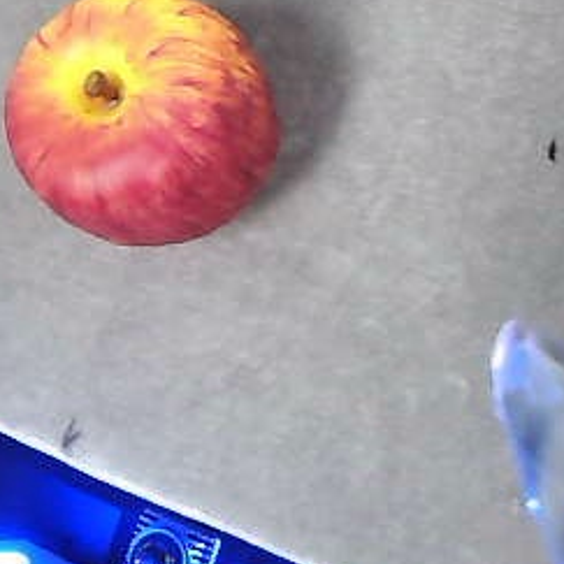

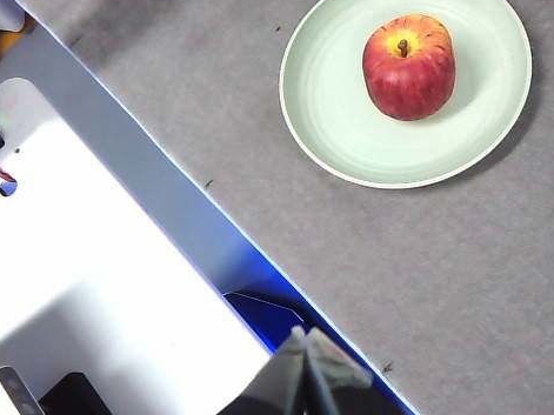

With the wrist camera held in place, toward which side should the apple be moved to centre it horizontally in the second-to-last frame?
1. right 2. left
1.

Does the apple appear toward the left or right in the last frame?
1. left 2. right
2.

